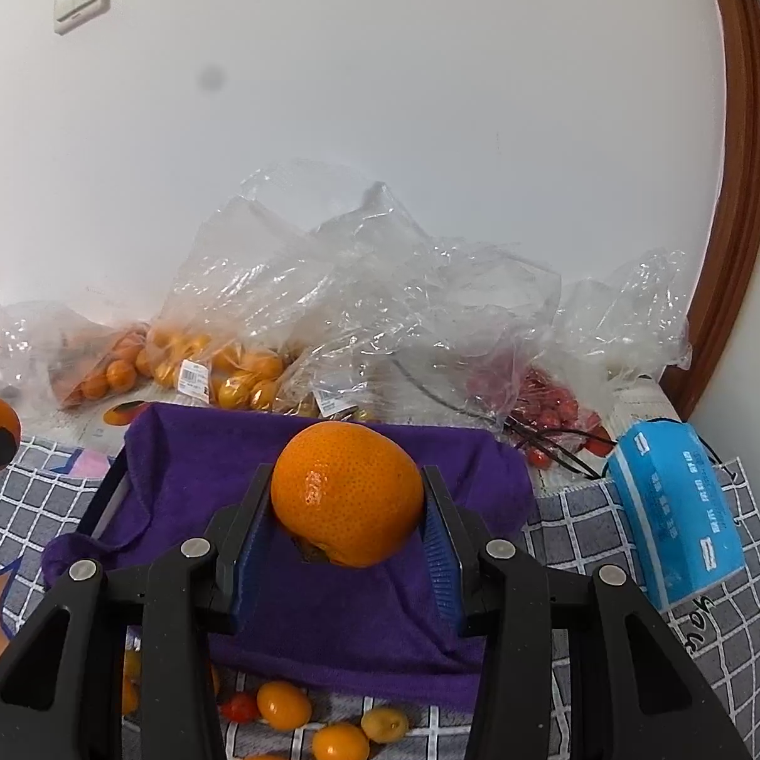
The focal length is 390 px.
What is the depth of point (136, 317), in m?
0.480
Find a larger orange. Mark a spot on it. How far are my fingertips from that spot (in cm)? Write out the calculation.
Where the fingertips would meet: pixel (350, 483), depth ≈ 12.9 cm
Larger orange: pixel (347, 493), depth ≈ 9.1 cm
Forward = object depth − fingertip depth = 9.1 − 12.9 = -3.8 cm
Right of the fingertips ≈ -0.1 cm
Down from the fingertips ≈ -0.8 cm
Straight-line distance = √(forward² + right² + down²) = √((-3.8)² + (-0.1)² + (-0.8)²) = 3.9 cm
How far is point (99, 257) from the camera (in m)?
0.426
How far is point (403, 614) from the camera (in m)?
0.225
